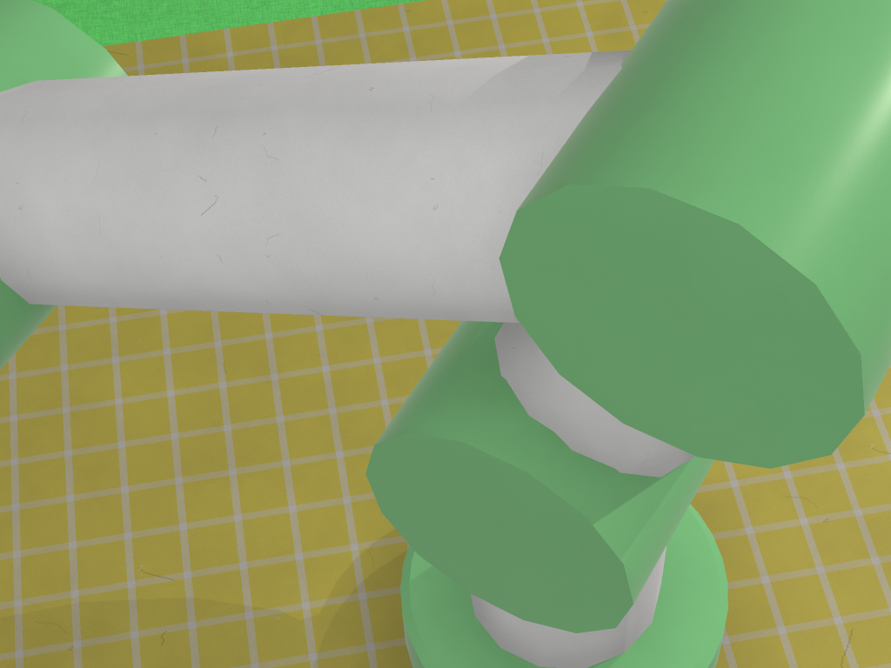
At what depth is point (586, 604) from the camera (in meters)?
0.600

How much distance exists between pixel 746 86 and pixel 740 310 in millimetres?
58

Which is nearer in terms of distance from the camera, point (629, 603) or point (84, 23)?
point (629, 603)

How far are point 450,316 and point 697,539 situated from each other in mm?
259

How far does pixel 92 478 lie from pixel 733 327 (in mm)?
446

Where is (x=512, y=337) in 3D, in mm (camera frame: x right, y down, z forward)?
(22, 1, 570)

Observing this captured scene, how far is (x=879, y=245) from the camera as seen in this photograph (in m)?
0.430

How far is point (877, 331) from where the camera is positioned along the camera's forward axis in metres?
0.429

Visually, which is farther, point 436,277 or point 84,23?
point 84,23

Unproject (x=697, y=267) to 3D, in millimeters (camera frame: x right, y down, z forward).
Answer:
(63, -17, 430)

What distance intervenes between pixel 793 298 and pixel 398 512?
24.1 cm

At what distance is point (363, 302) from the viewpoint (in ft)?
1.739

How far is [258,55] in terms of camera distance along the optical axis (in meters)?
0.976

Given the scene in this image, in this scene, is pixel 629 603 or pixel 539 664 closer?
pixel 629 603

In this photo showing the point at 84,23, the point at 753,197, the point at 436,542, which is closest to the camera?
the point at 753,197

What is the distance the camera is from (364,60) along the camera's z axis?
97.0 cm

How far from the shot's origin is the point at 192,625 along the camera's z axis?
2.494ft

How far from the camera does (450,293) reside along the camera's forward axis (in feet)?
1.661

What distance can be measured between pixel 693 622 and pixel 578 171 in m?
0.331

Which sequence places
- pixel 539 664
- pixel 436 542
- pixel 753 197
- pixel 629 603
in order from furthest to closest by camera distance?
1. pixel 539 664
2. pixel 436 542
3. pixel 629 603
4. pixel 753 197

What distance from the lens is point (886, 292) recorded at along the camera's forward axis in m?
0.430

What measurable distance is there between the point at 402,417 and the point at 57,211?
0.136 metres

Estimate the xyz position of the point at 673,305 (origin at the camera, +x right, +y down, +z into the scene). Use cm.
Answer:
(6.0, -0.7, 44.6)
